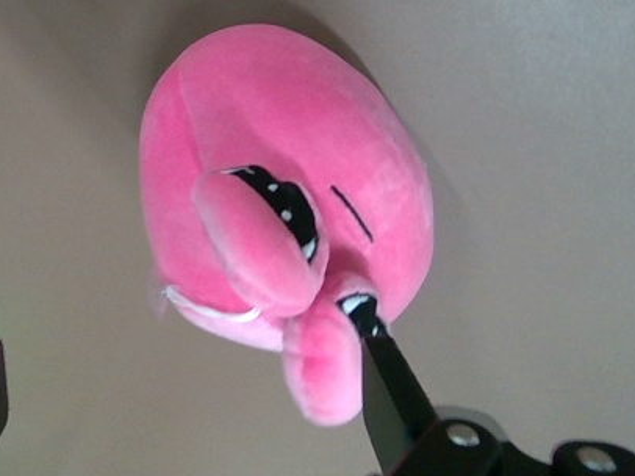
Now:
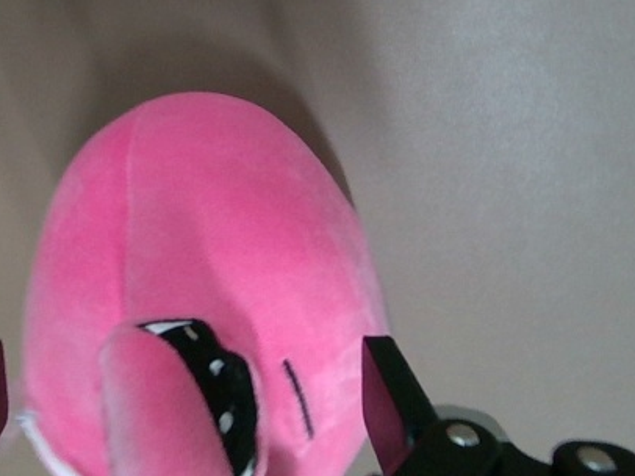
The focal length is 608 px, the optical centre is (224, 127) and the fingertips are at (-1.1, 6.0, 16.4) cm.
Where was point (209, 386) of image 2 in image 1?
[270, 197]
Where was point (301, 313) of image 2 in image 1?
[333, 150]
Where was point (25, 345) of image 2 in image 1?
[152, 244]
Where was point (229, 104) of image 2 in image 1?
[245, 28]
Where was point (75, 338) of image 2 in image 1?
[182, 218]
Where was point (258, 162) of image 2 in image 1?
[274, 58]
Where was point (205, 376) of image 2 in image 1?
[266, 192]
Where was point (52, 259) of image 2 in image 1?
[151, 174]
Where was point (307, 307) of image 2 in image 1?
[337, 145]
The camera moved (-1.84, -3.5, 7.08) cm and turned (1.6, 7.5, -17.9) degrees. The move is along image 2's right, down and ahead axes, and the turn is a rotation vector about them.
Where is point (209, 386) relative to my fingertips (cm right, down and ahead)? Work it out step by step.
In image 1: (270, 197)
Lens distortion: small
With the camera's turn undone = (270, 197) rotated by (-1.6, -7.5, 17.9) degrees = (165, 213)
Parallax in y = 213 - 386 = -173 px
Pixels from centre = 213 - 127 = 86 px
Depth = (focal length * move down - pixels from centre * move ahead) / parallax = (608 * (-3.5) - 86 * 7.08) / (-173) = (-2128 - 608.88) / (-173) = -2736.88 / (-173) = 15.8 cm
Right of the camera = (x - centre x) * depth / focal length = (209 - 224) * 15.8 / 608 = -0.4 cm
Down from the camera = (y - centre y) * depth / focal length = (386 - 127) * 15.8 / 608 = 6.7 cm
Offset = (right, down, depth) - fingertips = (-0.4, 6.7, 15.8) - (-1.1, 6.0, 16.4) = (0.7, 0.7, -0.6) cm
Between the fingers? yes
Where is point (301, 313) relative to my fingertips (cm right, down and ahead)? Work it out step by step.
In image 1: (333, 150)
Lens distortion: small
With the camera's turn undone = (333, 150) rotated by (-1.6, -7.5, 17.9) degrees = (239, 186)
Parallax in y = 186 - 313 = -127 px
Pixels from centre = 186 - 127 = 59 px
Depth = (focal length * move down - pixels from centre * move ahead) / parallax = (608 * (-3.5) - 59 * 7.08) / (-127) = (-2128 - 417.72) / (-127) = -2545.72 / (-127) = 20.0 cm
Right of the camera = (x - centre x) * depth / focal length = (301 - 224) * 20.0 / 608 = 2.5 cm
Down from the camera = (y - centre y) * depth / focal length = (313 - 127) * 20.0 / 608 = 6.1 cm
Offset = (right, down, depth) - fingertips = (2.5, 6.1, 20.0) - (-1.1, 6.0, 16.4) = (3.6, 0.1, 3.6) cm
Between the fingers? no
